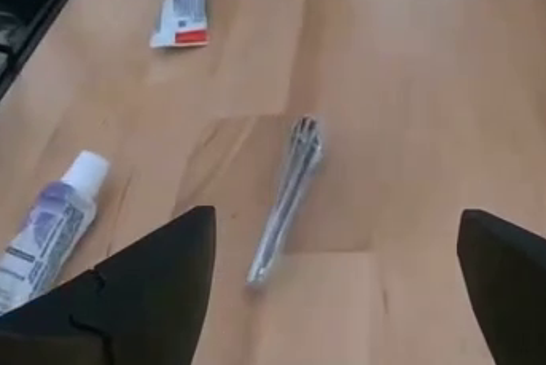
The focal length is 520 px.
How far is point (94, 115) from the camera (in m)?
0.300
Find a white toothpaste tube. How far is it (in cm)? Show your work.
Pixel: (64, 212)
Opposite edges: (19, 234), (63, 262)
Size in pixels = √((63 - 19)² + (262 - 234)²) = 52 px
Actual size ≈ 2.2 cm
Distance from the camera = focal length × actual size / size in pixels = 520 × 2.2 / 52 = 22.0 cm
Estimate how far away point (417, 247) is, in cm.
20.1
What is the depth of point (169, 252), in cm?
8.2
